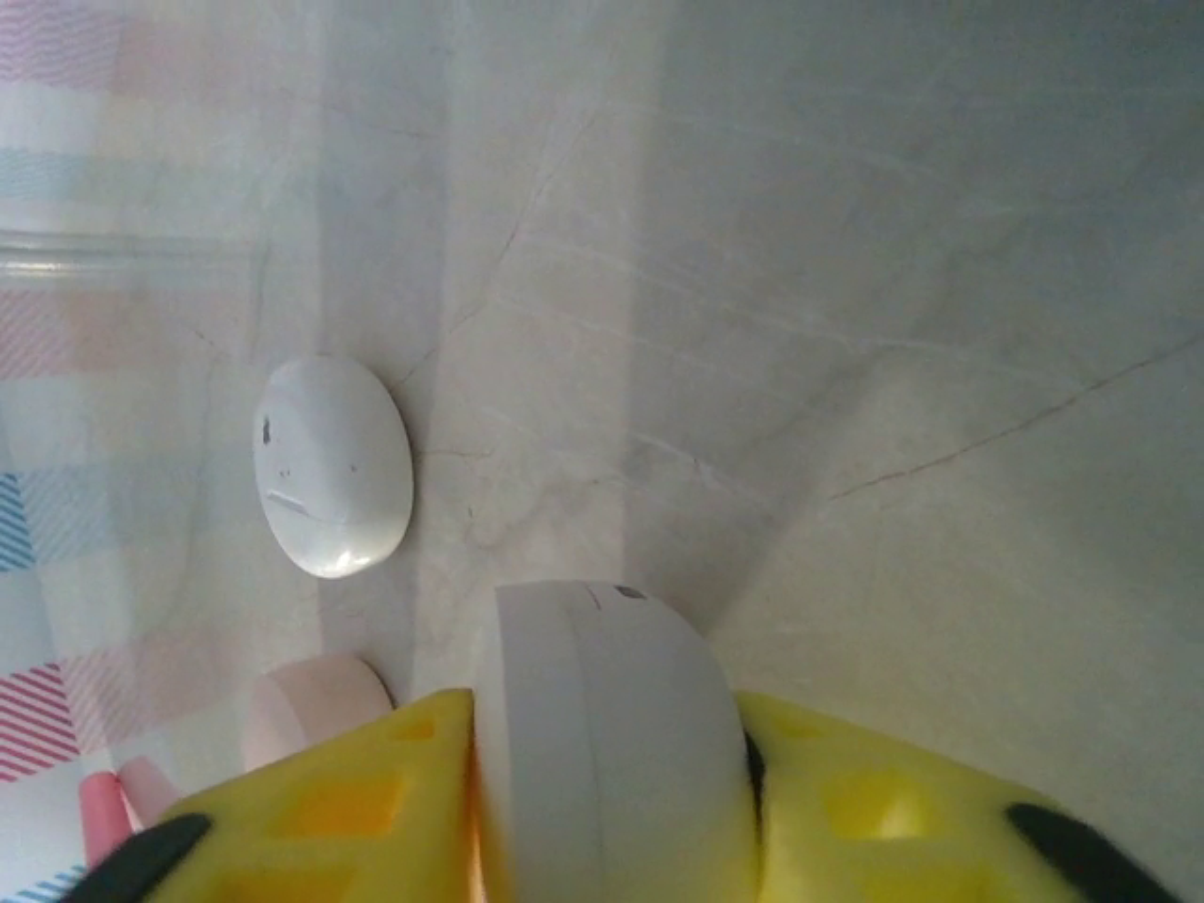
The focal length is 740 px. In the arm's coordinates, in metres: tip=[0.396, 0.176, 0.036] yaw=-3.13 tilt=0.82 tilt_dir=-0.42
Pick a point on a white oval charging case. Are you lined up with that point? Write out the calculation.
White oval charging case: at (602, 734)
Spot straight below the gripper: (715, 673)
Offset right in the picture: about 0.015 m (measured parallel to the ground, though from here the point appears left of the landing spot)
Offset up in the picture: about 0.012 m (measured parallel to the ground, though from here the point appears below the landing spot)
Picture right, in the arm's axes = (cos(yaw), sin(yaw)) = (cos(-3.13), sin(-3.13)) = (-1.000, -0.012)
Picture up, in the arm's axes = (-sin(yaw), cos(yaw)) = (0.012, -1.000)
Move = offset right * picture right + offset up * picture up = 0.015 * (-1.000, -0.012) + 0.012 * (0.012, -1.000) = (-0.015, -0.012) m
New position = tip + move = (0.396, 0.176) + (-0.015, -0.012) = (0.381, 0.164) m
Length of the move = sqrt((-0.015)^2 + (-0.012)^2) = 0.019 m
Lined up (within 0.02 m)? 0.019 < 0.02, so yes
